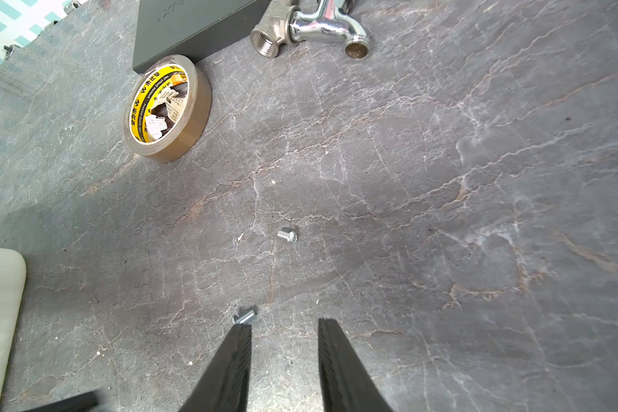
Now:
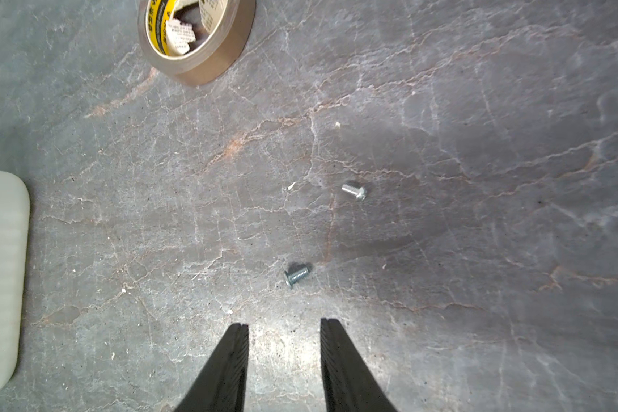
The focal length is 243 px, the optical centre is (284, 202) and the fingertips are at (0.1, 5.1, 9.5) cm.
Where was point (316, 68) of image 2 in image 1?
[255, 140]
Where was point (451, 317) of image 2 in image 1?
[376, 344]
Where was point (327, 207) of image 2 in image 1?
[269, 252]
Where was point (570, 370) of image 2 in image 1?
[482, 385]
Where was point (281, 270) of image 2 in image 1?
[233, 315]
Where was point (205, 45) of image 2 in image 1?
[171, 131]
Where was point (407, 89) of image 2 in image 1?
[321, 150]
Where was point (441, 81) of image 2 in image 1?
[345, 141]
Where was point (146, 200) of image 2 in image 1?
[124, 262]
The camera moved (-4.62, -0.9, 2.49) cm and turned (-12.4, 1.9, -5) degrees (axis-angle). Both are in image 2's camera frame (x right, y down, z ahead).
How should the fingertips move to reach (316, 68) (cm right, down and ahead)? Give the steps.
Same point in image 1: (255, 140)
Lens distortion: small
Without the rotation = (255, 140) rotated by (12.4, -1.9, 5) degrees = (252, 76)
Disparity in x = 252 - 316 = -64 px
Pixels from centre = 252 - 284 = -32 px
Depth = (focal length * move right - pixels from centre * move ahead) / disparity = (243 * (-4.62) - (-32) * 2.49) / (-64) = (-1122.66 - (-79.68)) / (-64) = -1042.98 / (-64) = 16.3 cm
Right of the camera: about 2.1 cm
Down from the camera: about -8.4 cm
From the fingertips = (right, down, depth) - fingertips = (2.1, -8.4, 16.3) - (0.1, 5.1, 9.5) = (2.0, -13.5, 6.8) cm
Between the fingers? no
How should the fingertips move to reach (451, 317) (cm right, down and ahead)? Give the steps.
Same point in image 1: (376, 344)
Lens distortion: small
Without the rotation = (376, 344) rotated by (12.4, -1.9, 5) degrees = (349, 286)
Disparity in x = 349 - 451 = -102 px
Pixels from centre = 349 - 284 = 65 px
Depth = (focal length * move right - pixels from centre * move ahead) / disparity = (243 * (-4.62) - 65 * 2.49) / (-102) = (-1122.66 - 161.85) / (-102) = -1284.51 / (-102) = 12.6 cm
Right of the camera: about 8.7 cm
Down from the camera: about 5.5 cm
From the fingertips = (right, down, depth) - fingertips = (8.7, 5.5, 12.6) - (0.1, 5.1, 9.5) = (8.6, 0.4, 3.1) cm
Between the fingers? no
